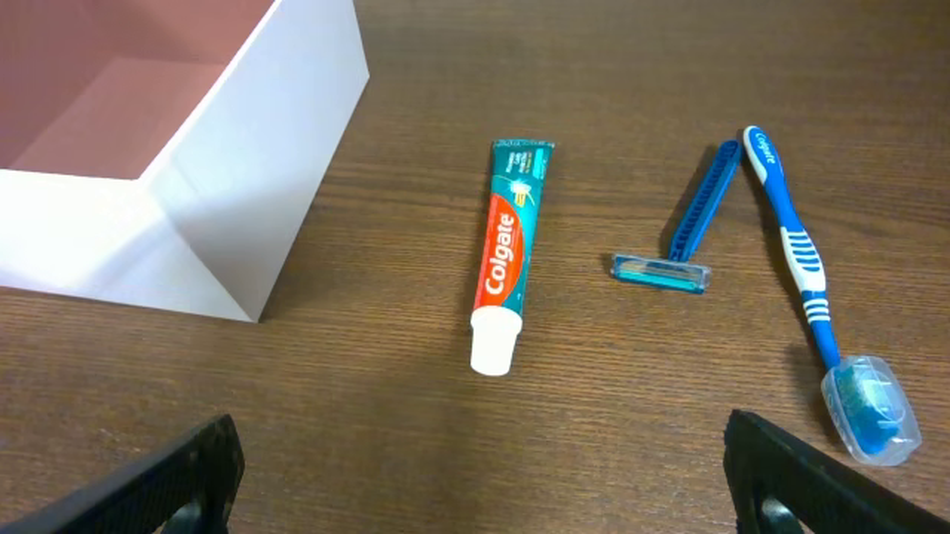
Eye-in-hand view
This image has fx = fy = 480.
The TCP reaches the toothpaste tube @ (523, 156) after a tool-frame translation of 2.7 cm right, 1.7 cm up and 18.8 cm forward.
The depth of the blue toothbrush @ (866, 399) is 17.3 cm.
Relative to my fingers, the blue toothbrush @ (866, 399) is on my right.
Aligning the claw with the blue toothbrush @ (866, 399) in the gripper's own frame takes 14.3 cm right and 4.5 cm down.
